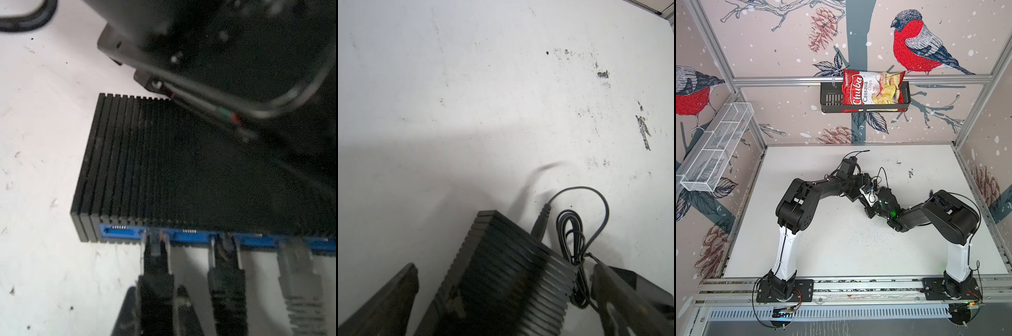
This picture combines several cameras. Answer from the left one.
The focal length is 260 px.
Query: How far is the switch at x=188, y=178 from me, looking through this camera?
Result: 11.4 centimeters
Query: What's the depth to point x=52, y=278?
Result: 11.6 centimeters
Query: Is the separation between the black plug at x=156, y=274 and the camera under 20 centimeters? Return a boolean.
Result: True
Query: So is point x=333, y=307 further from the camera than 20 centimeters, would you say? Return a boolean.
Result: False
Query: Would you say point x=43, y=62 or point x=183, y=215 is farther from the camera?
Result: Point x=43, y=62
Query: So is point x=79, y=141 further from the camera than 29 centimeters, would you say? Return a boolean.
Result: False
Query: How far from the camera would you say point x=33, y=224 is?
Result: 12.6 centimeters
